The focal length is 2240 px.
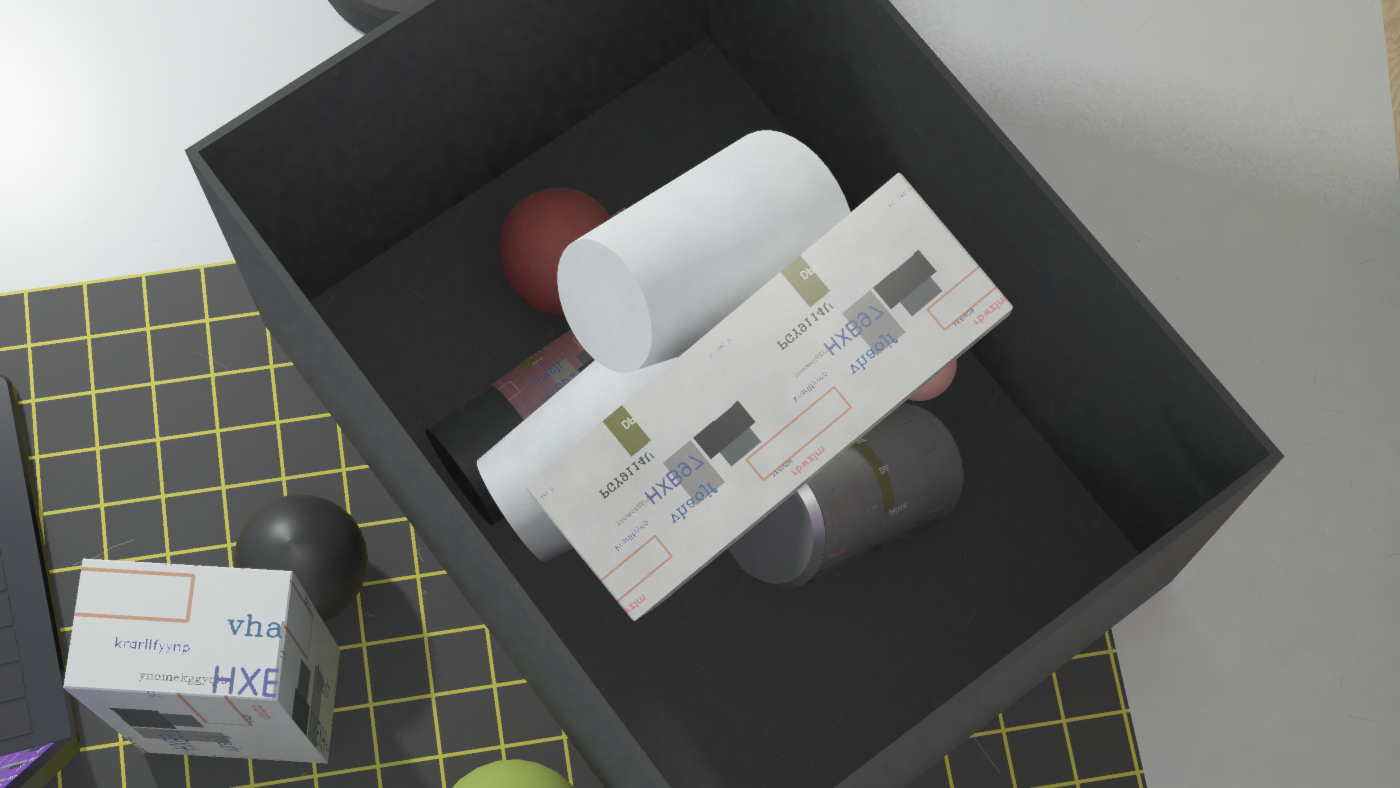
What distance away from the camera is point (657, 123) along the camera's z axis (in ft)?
4.08

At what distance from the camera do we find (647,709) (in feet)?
3.73

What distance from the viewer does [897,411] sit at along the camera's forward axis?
3.713 ft

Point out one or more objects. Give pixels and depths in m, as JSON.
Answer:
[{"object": "ball", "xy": [308, 549], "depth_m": 1.095}, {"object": "can", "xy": [859, 502], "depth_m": 1.069}]

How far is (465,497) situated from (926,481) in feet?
0.80

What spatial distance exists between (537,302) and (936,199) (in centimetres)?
21.5

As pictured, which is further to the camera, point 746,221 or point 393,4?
point 393,4

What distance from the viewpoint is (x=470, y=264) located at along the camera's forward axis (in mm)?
1213

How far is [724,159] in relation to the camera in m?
0.99

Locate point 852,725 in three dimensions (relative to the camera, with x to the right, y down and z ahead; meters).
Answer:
(0.077, 0.168, 1.136)

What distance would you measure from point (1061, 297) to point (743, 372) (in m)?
0.20

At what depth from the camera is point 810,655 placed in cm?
114.7

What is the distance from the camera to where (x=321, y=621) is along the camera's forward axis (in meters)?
1.08

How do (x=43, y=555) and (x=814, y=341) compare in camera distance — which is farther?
(x=43, y=555)

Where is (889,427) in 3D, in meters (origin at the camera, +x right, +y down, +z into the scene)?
(0.094, 0.017, 1.113)

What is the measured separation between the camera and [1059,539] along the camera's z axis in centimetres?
117.0

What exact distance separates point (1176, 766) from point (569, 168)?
45.4 centimetres
